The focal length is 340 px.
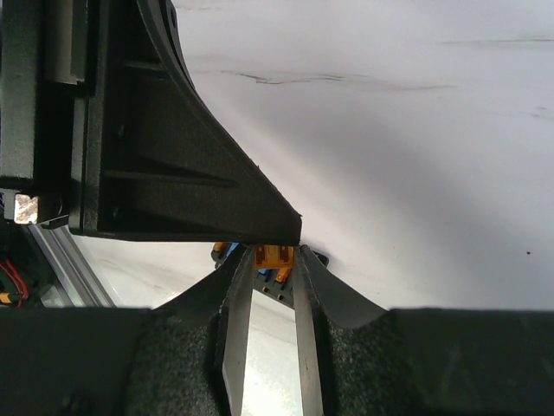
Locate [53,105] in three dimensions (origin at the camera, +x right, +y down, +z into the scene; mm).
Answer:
(-73, -34, 108)

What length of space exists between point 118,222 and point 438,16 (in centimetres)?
35.4

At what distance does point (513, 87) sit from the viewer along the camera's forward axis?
291 mm

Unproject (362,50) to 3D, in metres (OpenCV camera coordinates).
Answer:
(0.084, -0.163, 0.345)

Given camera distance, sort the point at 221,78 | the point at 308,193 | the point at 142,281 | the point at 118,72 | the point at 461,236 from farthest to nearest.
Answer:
the point at 221,78 → the point at 142,281 → the point at 308,193 → the point at 461,236 → the point at 118,72

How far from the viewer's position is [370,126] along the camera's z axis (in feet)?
1.052

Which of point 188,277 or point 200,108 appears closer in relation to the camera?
point 200,108

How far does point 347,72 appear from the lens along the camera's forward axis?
343 millimetres

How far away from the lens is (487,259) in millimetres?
261

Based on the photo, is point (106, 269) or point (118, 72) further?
point (106, 269)

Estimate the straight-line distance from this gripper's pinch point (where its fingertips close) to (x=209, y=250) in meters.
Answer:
0.198

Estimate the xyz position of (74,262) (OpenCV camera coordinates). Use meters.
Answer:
(-0.232, 0.059, 0.381)

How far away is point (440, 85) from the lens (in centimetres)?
31.1

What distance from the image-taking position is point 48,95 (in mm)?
106

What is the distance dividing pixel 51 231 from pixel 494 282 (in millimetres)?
458

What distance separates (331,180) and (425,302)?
13.1 cm

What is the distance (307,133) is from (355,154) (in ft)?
0.177

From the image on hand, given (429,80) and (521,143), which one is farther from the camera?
(429,80)

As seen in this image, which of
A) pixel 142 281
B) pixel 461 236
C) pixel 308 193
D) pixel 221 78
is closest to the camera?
pixel 461 236

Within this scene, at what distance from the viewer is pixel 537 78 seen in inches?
11.29

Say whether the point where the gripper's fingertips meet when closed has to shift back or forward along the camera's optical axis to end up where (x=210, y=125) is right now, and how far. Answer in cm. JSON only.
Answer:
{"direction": "back", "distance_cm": 2.3}

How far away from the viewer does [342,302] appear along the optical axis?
0.273ft

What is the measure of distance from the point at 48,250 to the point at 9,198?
1.151ft

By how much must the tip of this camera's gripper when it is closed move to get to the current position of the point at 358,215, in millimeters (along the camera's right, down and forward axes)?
(76, -13, 152)

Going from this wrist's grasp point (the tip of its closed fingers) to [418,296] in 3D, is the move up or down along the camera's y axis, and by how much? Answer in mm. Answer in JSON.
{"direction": "down", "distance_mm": 51}

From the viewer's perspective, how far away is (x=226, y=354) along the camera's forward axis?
6.1cm

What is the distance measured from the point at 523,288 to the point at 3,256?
52.6 cm
